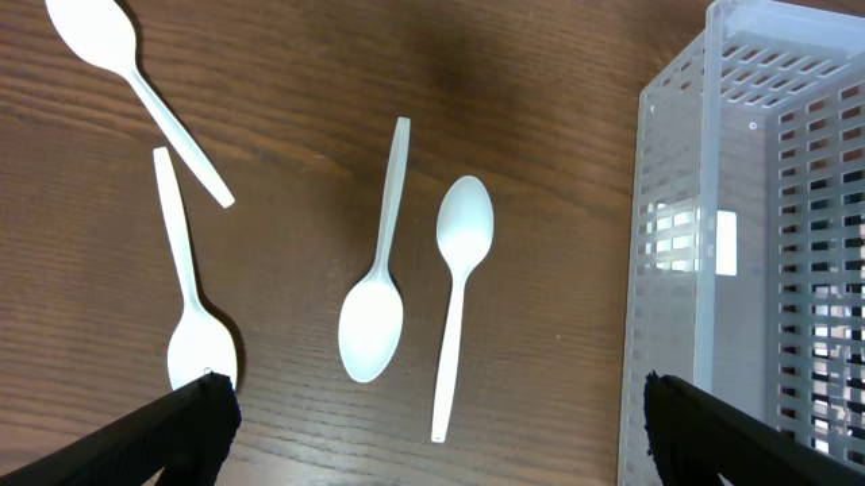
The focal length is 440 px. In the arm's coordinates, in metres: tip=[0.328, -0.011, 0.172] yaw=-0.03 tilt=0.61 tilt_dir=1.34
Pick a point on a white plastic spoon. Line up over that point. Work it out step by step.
White plastic spoon: at (91, 22)
Spot straight below the gripper: (394, 338)
Gap right in the picture ~ -0.192 m
Gap up in the picture ~ 0.192 m
Picture right, in the arm's axes = (cos(yaw), sin(yaw)) = (cos(-0.03), sin(-0.03)) = (1.000, -0.030)
Picture up, in the arm's axes = (-sin(yaw), cos(yaw)) = (0.030, 1.000)
Move = gap right * picture right + gap up * picture up = -0.192 * (1.000, -0.030) + 0.192 * (0.030, 1.000) = (-0.186, 0.198) m
Goal = tip + move = (0.328, -0.011) + (-0.186, 0.198) = (0.142, 0.187) m
Distance to move = sqrt((-0.186)**2 + 0.198**2) = 0.272 m
Lined up to begin with (within 0.02 m)? 0.272 >= 0.02, so no
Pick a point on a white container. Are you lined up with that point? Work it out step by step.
White container: at (746, 323)
Spot straight below the gripper: (394, 338)
Gap right in the picture ~ 0.245 m
Gap up in the picture ~ 0.009 m
Picture right, in the arm's axes = (cos(yaw), sin(yaw)) = (cos(-0.03), sin(-0.03)) = (1.000, -0.030)
Picture up, in the arm's axes = (-sin(yaw), cos(yaw)) = (0.030, 1.000)
Move = gap right * picture right + gap up * picture up = 0.245 * (1.000, -0.030) + 0.009 * (0.030, 1.000) = (0.245, 0.002) m
Goal = tip + move = (0.328, -0.011) + (0.245, 0.002) = (0.573, -0.009) m
Distance to move = sqrt(0.245**2 + 0.002**2) = 0.245 m
Lined up (within 0.02 m)? 0.245 >= 0.02, so no
